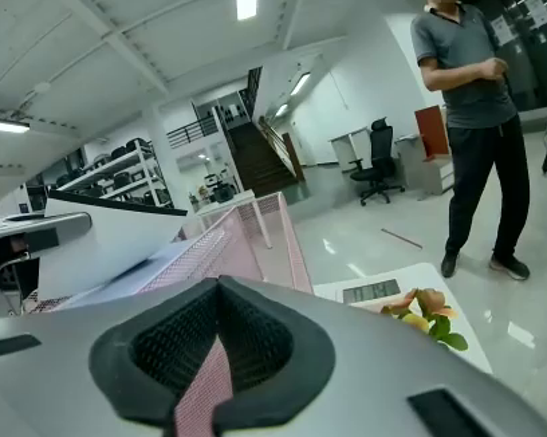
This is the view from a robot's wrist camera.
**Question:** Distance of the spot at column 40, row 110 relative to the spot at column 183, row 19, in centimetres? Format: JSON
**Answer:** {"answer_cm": 228.8}

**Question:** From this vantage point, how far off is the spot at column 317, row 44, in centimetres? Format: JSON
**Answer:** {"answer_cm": 261.6}

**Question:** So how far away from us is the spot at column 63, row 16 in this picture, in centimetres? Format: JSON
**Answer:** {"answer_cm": 51.3}

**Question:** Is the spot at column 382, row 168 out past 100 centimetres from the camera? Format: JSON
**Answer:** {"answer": true}

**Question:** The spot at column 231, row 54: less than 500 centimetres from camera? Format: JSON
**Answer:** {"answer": true}

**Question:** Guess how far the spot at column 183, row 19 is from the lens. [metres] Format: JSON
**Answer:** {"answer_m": 1.318}

